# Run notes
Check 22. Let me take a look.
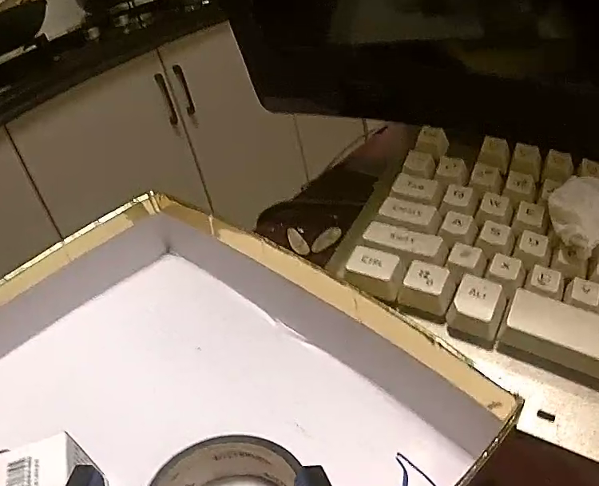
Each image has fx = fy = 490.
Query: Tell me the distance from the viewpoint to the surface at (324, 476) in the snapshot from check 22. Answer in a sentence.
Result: The distance between the lens and the surface at (324, 476) in the snapshot from check 22 is 4.2 in.
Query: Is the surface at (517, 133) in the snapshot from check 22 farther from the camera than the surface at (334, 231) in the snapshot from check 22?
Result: No
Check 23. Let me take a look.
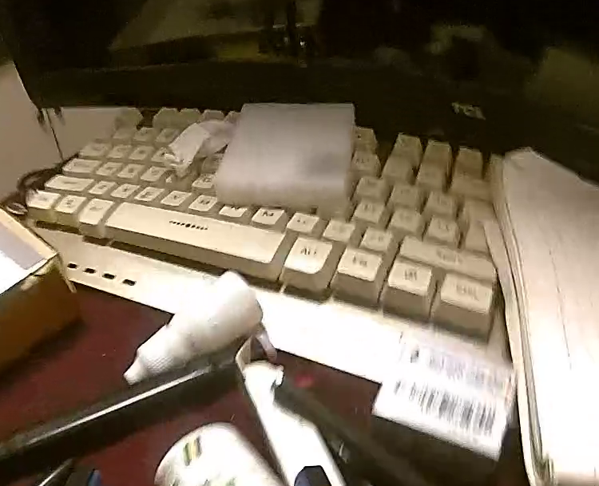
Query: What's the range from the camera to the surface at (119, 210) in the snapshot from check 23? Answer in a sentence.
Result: The distance between the lens and the surface at (119, 210) in the snapshot from check 23 is 10.5 in.
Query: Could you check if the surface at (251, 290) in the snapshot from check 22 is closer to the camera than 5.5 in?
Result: No
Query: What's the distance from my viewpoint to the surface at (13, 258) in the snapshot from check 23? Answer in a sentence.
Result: The camera is separated from the surface at (13, 258) in the snapshot from check 23 by 10.6 in.
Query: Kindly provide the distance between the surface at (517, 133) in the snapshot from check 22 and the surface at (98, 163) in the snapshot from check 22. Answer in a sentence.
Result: A straight line from the surface at (517, 133) in the snapshot from check 22 to the surface at (98, 163) in the snapshot from check 22 would be 34.4 in long.
